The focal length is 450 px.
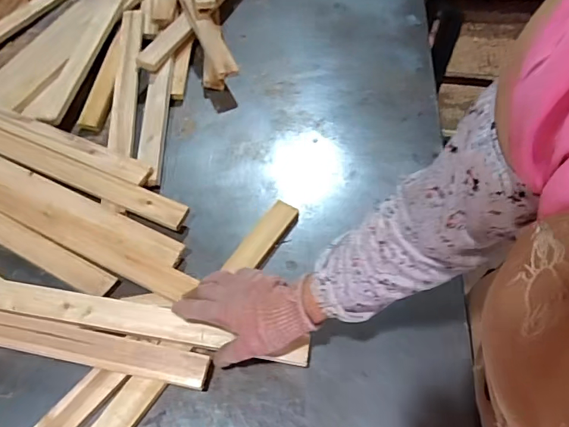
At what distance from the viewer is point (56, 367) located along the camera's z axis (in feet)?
1.861

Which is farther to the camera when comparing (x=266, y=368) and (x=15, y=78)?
(x=15, y=78)

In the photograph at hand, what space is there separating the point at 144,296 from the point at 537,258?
0.503 meters

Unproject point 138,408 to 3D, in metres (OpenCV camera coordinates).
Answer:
(-0.174, 0.234, 0.533)

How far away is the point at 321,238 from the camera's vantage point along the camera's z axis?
682 millimetres

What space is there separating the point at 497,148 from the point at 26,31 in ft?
3.540

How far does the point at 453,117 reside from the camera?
1731 mm

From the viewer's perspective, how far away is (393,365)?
56.4 cm

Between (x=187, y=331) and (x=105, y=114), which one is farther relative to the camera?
(x=105, y=114)

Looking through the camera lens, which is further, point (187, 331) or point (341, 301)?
point (187, 331)

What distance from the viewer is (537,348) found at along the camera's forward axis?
0.734 feet

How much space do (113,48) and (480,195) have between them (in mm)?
782

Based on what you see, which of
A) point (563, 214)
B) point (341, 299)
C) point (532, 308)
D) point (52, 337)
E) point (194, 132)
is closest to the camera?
point (563, 214)

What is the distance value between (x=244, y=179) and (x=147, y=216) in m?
0.170

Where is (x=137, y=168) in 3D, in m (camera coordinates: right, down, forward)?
(-0.233, -0.071, 0.713)

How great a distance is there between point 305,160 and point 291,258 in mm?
197

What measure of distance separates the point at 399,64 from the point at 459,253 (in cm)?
63.3

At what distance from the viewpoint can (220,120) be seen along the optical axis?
32.97 inches

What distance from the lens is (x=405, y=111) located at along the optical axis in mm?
844

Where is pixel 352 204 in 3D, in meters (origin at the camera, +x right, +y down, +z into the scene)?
(0.109, -0.014, 0.716)

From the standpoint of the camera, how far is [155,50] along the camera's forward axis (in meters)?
0.876

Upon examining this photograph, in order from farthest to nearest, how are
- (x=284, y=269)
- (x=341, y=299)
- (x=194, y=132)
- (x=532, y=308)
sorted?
(x=194, y=132), (x=284, y=269), (x=341, y=299), (x=532, y=308)

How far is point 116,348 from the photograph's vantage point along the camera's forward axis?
55.6 centimetres
